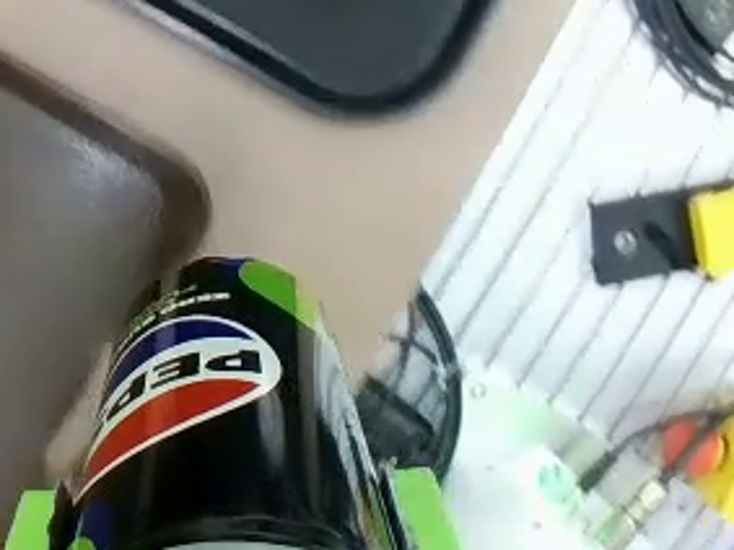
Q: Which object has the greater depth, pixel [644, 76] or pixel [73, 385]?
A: pixel [644, 76]
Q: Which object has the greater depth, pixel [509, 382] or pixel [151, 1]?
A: pixel [509, 382]
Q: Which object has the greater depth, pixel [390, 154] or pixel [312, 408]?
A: pixel [390, 154]
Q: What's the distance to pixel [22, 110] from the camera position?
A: 43.2 centimeters
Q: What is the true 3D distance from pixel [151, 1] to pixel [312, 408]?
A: 32.5 centimeters
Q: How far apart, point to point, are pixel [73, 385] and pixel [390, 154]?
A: 20.3 centimeters
